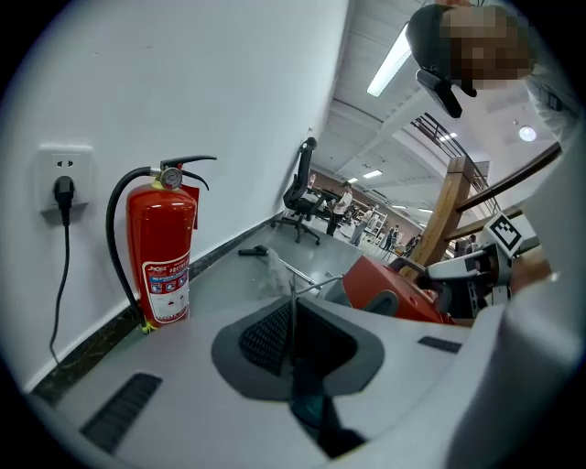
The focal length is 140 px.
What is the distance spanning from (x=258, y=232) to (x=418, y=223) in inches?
245.39

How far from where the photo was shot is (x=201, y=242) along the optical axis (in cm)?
49.4

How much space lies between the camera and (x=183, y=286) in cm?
24.6

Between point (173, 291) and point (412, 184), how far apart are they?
5.254 m

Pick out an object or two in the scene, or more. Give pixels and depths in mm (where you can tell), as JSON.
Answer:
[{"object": "red extinguisher", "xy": [163, 246], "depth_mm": 180}, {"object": "black plug", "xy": [63, 190]}, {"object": "white socket", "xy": [63, 169]}, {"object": "black office chair", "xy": [299, 198], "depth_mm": 1441}]

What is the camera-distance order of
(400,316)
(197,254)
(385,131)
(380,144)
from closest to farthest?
(400,316)
(197,254)
(385,131)
(380,144)

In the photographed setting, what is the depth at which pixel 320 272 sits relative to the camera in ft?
3.495

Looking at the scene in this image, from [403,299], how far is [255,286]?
2.043 feet

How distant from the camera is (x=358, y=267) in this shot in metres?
0.215

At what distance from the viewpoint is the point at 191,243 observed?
430mm

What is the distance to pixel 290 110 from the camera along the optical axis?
70.3 cm

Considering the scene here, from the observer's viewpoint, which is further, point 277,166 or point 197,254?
point 277,166

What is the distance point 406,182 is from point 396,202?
3.617ft

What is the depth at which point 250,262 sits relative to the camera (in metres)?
0.790

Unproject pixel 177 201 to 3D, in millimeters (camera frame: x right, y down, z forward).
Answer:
(-190, -48, 187)

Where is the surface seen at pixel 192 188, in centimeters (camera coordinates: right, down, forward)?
(-20.3, -8.8, 24.1)

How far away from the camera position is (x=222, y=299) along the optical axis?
18.90 inches

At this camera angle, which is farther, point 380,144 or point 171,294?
point 380,144
